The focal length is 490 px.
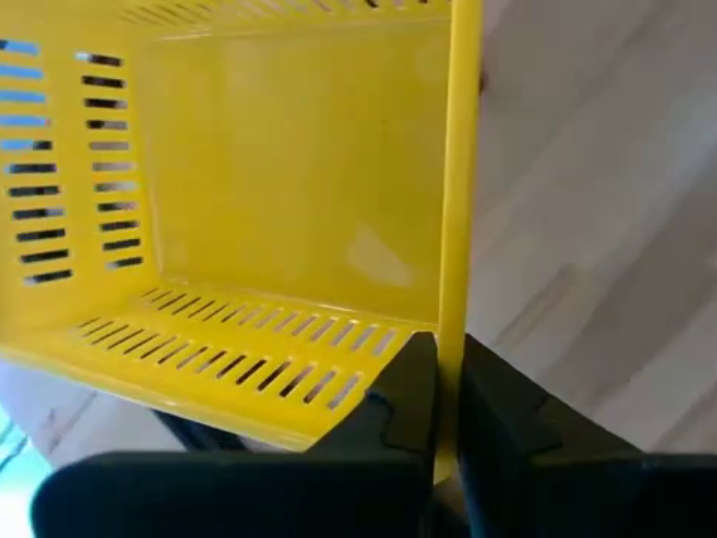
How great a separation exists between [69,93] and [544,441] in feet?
0.656

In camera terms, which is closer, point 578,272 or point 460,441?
point 460,441

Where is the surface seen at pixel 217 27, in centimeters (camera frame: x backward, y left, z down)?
(-17.8, 5.0, -8.6)

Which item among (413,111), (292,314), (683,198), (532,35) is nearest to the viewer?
(413,111)

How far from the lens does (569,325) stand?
0.854 ft

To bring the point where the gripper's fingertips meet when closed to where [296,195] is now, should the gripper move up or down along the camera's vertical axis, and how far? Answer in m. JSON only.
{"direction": "up", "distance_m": 0.046}

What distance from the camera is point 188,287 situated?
20.2cm

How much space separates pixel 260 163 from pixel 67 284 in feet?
0.269

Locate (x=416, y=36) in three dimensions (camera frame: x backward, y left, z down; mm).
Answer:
(-145, -18, -70)

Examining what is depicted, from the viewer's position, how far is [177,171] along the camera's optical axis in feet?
0.651

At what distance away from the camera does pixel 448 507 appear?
284 millimetres

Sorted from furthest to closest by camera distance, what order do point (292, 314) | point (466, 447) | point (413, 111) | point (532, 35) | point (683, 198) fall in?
point (532, 35) > point (683, 198) > point (292, 314) > point (413, 111) > point (466, 447)

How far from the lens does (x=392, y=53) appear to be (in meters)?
0.150

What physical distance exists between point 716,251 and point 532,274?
0.095 metres

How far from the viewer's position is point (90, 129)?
0.192 m

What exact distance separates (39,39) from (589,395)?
11.52 inches

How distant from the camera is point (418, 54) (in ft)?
0.479

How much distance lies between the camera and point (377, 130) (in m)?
0.157

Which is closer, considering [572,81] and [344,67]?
[344,67]

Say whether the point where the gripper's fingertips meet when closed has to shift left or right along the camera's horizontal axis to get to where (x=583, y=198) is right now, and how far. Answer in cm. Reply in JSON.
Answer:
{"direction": "right", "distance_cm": 10.4}

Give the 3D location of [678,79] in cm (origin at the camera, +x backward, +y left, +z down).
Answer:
(-24.1, -17.1, -10.1)

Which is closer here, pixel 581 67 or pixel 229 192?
pixel 229 192

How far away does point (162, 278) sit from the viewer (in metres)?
0.210

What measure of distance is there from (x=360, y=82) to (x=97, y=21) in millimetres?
110

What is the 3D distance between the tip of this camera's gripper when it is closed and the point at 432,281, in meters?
0.050

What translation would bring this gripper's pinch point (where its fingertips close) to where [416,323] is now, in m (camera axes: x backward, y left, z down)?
(-0.051, 0.002, -0.002)

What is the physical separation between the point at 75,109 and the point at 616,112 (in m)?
0.254
